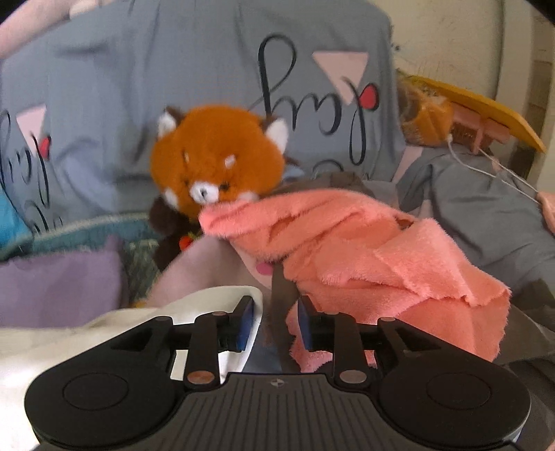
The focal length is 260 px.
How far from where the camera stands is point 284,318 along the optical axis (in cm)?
21.4

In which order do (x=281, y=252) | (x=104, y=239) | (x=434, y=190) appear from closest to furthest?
(x=281, y=252), (x=434, y=190), (x=104, y=239)

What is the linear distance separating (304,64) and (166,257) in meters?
0.36

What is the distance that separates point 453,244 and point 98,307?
0.38m

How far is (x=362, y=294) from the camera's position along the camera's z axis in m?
0.17

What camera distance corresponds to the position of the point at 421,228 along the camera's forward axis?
0.651 ft

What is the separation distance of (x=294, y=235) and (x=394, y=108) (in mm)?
315

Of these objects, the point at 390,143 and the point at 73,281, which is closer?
the point at 73,281

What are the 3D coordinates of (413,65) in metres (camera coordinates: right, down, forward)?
(0.358, -0.469, 0.492)

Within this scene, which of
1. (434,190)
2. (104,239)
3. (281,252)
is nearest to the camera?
(281,252)

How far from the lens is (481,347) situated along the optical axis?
125 mm

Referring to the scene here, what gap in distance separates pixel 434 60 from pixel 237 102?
1.907 ft

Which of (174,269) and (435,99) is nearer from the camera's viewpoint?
(174,269)

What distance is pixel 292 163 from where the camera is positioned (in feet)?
1.27

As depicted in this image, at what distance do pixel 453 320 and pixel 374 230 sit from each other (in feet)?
0.32

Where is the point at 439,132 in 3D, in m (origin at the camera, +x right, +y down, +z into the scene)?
(0.269, -0.183, 0.343)

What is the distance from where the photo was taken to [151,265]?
0.33 metres

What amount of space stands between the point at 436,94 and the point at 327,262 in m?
0.40

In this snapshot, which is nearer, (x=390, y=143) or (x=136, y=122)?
(x=136, y=122)

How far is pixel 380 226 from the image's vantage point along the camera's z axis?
0.21 meters

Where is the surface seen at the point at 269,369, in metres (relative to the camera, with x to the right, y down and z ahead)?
(-0.008, 0.107, 0.199)

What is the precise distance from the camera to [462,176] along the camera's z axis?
0.29 m

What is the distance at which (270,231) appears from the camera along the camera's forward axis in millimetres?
242
